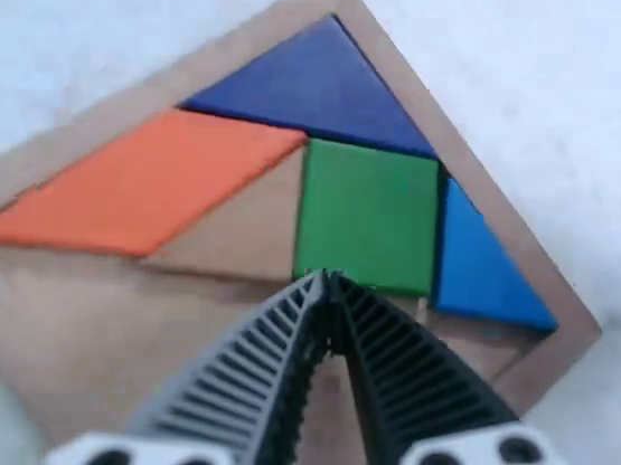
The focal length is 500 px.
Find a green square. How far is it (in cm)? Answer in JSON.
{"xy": [369, 202], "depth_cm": 14.0}
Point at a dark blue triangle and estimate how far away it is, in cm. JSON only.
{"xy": [314, 84], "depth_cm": 14.3}
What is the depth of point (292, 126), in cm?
14.0
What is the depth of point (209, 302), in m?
0.13
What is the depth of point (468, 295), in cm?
13.8
